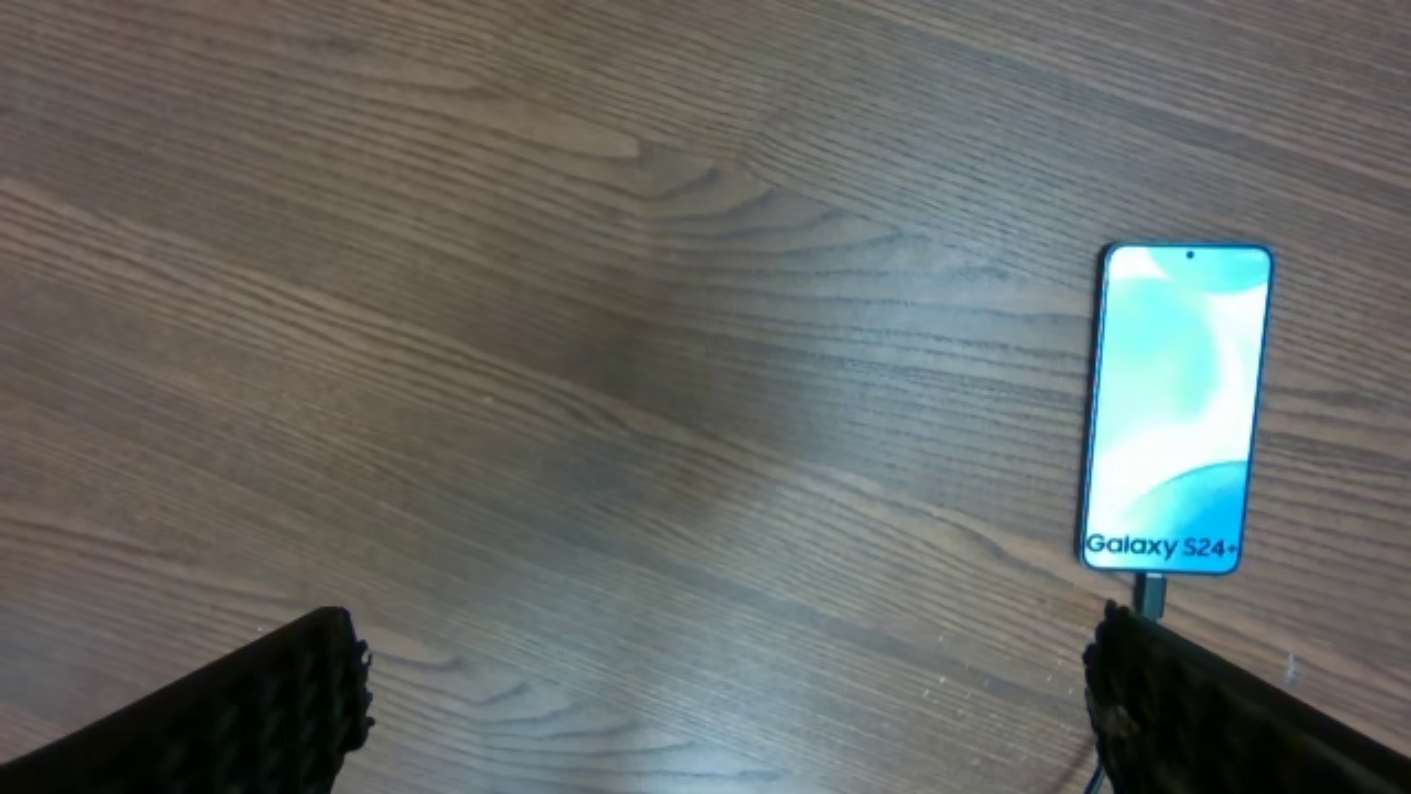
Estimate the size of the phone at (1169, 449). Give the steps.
Physical size: about 15.7 cm
Opposite edges: (1157, 572), (1190, 242)
Size in pixels = sqrt((1190 - 1157)^2 + (572 - 242)^2) = 332 px
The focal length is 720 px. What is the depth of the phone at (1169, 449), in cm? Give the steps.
Depth = focal length * physical size / size in pixels = 720 * 15.7 / 332 = 34.0 cm
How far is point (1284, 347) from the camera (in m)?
0.34
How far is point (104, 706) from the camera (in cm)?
39.9
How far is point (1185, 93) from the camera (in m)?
0.33
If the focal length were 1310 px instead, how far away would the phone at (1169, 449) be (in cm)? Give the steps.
Depth = focal length * physical size / size in pixels = 1310 * 15.7 / 332 = 61.9 cm
